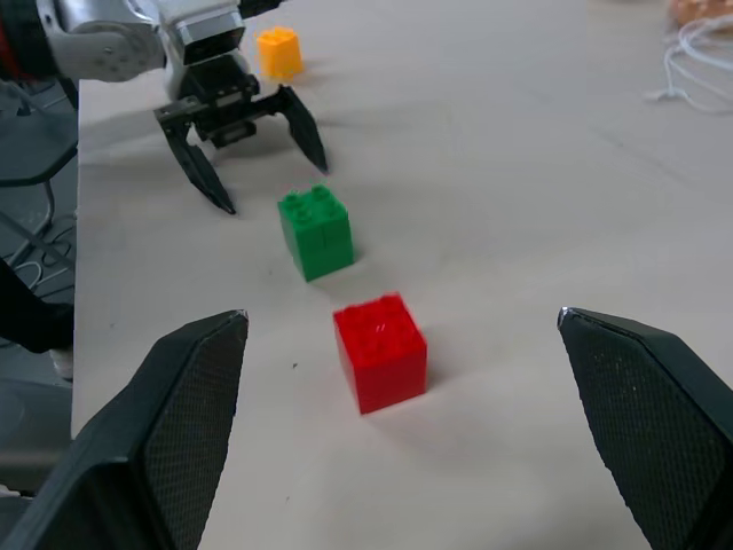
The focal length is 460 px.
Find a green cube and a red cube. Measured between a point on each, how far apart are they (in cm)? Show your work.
Green cube: pixel (314, 218), depth ~ 23.5 cm
Red cube: pixel (383, 348), depth ~ 17.3 cm
Difference across the image ~ 6.6 cm
Depth difference = 23.5 - 17.3 = 6.2 cm
Distance = sqrt(difference across the image**2 + depth difference**2) = sqrt(6.6**2 + 6.2**2) = 9.1 cm
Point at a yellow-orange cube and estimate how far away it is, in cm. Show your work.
Pixel: (278, 46)
Edges: (276, 27), (283, 79)
Span in pixels = sqrt((283 - 276)**2 + (79 - 27)**2) = 52 px
True span ~ 5.0 cm
Distance = focal length * true span / span in pixels = 460 * 5.0 / 52 = 44.2 cm
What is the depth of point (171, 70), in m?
0.31
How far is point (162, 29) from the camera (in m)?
0.27
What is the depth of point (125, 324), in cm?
23.9
